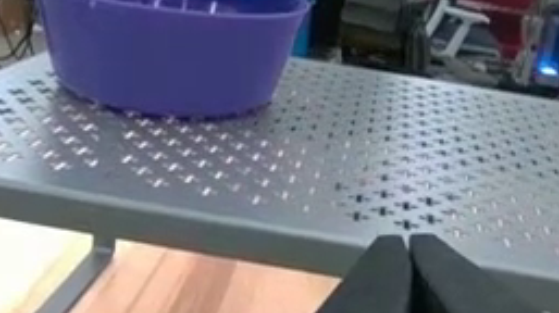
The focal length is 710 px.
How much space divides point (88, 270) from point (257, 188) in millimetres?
266

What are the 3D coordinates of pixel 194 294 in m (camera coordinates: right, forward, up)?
(-0.053, 0.456, -0.088)

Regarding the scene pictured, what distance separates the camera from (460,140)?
1.016 feet

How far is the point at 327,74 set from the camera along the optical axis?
1.258 feet

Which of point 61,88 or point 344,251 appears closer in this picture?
point 344,251

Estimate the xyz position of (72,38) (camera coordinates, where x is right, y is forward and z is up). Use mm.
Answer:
(-78, 277, 45)

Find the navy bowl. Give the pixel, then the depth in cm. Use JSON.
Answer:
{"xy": [168, 44], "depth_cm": 26.3}

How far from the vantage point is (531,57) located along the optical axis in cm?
341.4

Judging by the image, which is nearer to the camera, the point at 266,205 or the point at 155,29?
the point at 266,205

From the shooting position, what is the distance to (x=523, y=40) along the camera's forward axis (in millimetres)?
3482

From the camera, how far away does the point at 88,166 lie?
0.237m

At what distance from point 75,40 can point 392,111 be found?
147 mm

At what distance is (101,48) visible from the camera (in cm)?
27.1

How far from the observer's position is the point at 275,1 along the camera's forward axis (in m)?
0.312

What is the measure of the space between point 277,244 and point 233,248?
0.013 metres

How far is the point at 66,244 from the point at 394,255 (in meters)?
0.434

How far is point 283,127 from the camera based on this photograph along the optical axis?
0.297 metres
